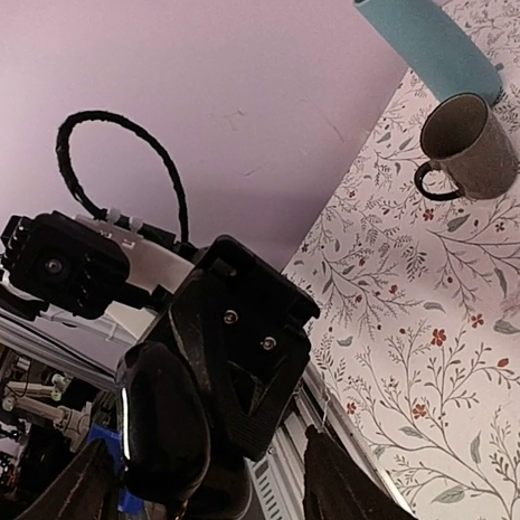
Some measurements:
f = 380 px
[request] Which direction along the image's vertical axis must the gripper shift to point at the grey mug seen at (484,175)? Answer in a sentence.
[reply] To line up on the grey mug, the camera view shows the gripper should go up.
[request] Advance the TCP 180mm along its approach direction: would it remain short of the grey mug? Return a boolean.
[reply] True
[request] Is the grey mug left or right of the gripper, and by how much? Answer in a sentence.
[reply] For the fingers to line up with the grey mug, the hand should shift 286mm right.
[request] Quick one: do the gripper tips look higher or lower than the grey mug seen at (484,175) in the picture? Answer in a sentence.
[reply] In the picture, the gripper tips appear lower than the grey mug seen at (484,175).
